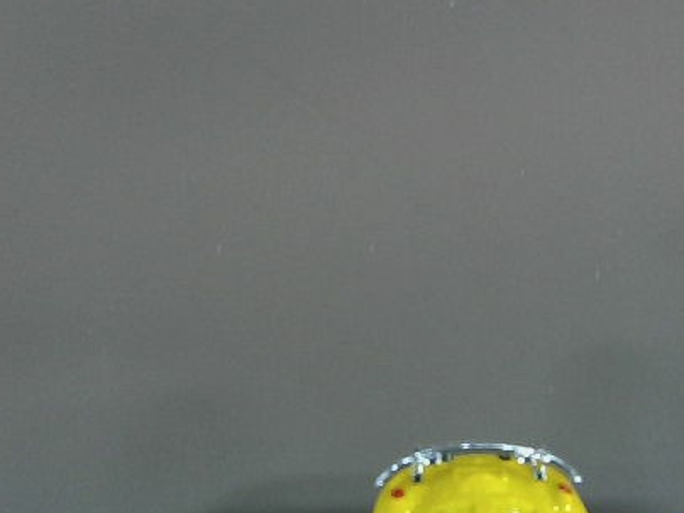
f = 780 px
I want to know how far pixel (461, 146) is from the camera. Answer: Pixel (461, 146) sits about 361 mm away.
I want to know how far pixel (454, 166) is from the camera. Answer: Pixel (454, 166) sits about 359 mm away.
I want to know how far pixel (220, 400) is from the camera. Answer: Pixel (220, 400) sits about 345 mm away.
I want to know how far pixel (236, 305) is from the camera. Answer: Pixel (236, 305) sits about 354 mm away.
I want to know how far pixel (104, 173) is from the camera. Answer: Pixel (104, 173) sits about 376 mm away.
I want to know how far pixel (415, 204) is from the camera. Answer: Pixel (415, 204) sits about 357 mm away.
